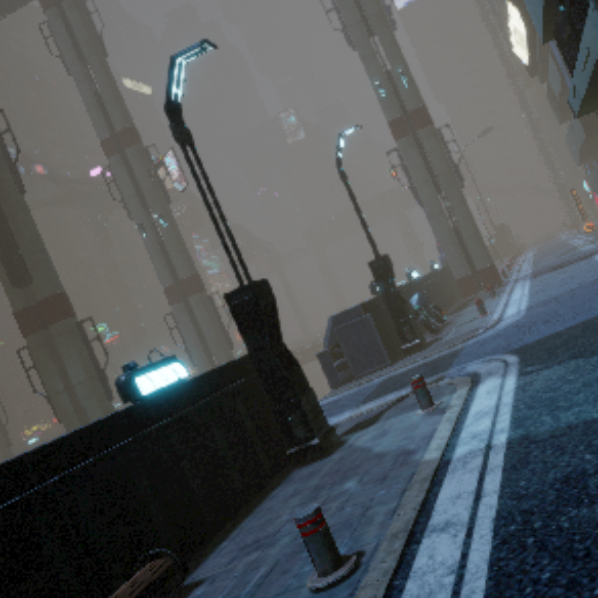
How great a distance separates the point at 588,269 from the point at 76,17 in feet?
106

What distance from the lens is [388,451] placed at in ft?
30.1

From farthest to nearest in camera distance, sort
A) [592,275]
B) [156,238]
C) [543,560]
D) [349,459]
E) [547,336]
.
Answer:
[156,238]
[592,275]
[547,336]
[349,459]
[543,560]

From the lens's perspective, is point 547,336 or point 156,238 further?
point 156,238

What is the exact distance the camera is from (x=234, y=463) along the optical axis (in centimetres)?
1013

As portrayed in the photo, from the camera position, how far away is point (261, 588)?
252 inches

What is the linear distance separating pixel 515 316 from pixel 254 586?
12510mm

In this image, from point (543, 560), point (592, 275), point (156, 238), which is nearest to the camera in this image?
point (543, 560)

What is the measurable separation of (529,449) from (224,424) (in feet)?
16.9

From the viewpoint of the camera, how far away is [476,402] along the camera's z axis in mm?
9633

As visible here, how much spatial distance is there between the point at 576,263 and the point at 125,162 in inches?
1010

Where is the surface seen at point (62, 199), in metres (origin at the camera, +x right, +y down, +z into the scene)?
(-25.81, -11.58, 81.60)

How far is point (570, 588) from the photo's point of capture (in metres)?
3.74

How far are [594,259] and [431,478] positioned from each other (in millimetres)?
18988

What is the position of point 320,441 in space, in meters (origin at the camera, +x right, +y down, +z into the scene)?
(0.42, 2.23, 10.68)

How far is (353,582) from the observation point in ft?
17.9

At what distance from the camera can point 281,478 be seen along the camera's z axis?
1079 centimetres

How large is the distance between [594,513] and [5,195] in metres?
28.4

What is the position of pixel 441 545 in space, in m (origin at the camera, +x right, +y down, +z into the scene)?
(1.17, 1.98, 5.27)

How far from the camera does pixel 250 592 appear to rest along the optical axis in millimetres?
6437

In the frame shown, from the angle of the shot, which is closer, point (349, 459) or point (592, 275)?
point (349, 459)

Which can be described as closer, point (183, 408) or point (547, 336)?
point (183, 408)

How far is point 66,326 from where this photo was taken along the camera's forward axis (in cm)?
2850
